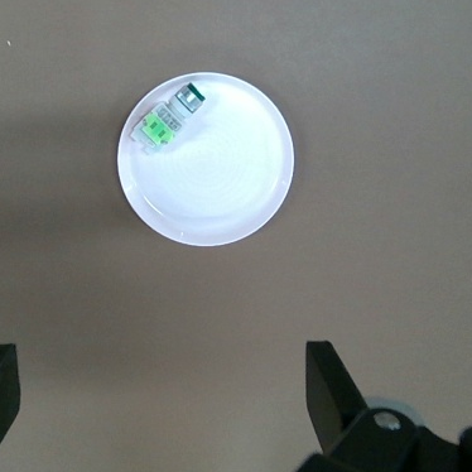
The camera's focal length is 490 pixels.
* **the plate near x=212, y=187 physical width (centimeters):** 19
